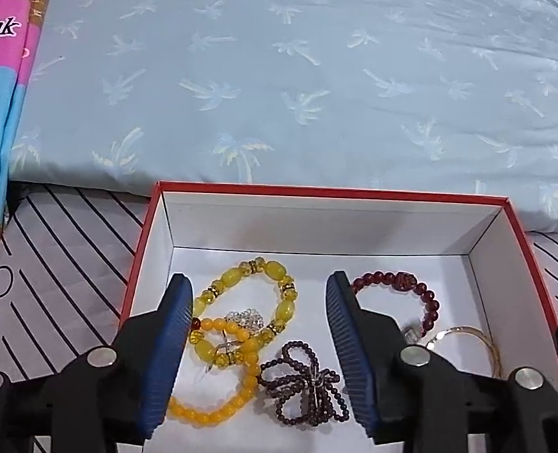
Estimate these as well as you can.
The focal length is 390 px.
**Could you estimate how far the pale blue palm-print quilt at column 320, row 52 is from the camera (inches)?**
15 inches.

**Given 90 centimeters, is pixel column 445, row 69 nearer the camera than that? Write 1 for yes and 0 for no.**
1

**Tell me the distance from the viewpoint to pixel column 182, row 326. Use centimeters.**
11 centimeters.

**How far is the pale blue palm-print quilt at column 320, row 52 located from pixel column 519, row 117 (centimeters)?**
23 centimeters.

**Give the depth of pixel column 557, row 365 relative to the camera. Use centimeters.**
17 centimeters.

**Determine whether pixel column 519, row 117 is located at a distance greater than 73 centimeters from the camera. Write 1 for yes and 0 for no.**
0

